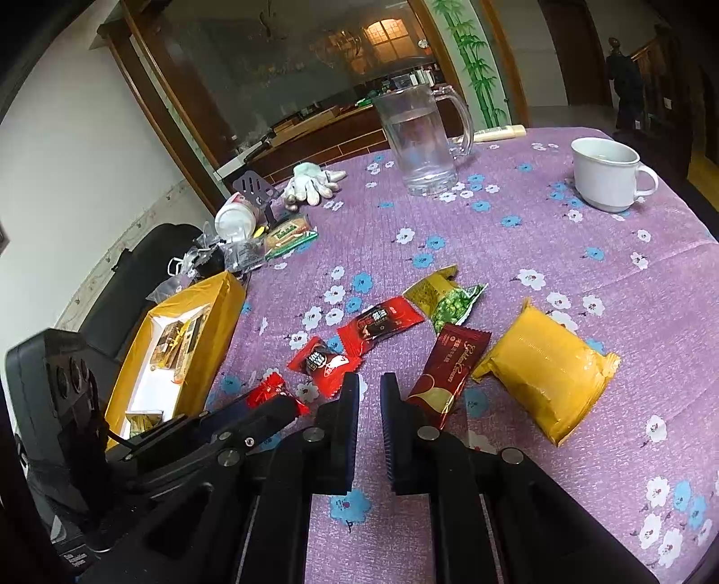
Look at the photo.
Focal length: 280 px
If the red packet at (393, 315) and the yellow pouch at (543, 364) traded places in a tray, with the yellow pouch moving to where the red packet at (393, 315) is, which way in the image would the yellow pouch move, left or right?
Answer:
Left.
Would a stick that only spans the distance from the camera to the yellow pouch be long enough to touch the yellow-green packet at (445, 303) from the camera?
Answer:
No.
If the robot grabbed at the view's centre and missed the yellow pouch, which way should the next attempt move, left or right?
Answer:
Right.
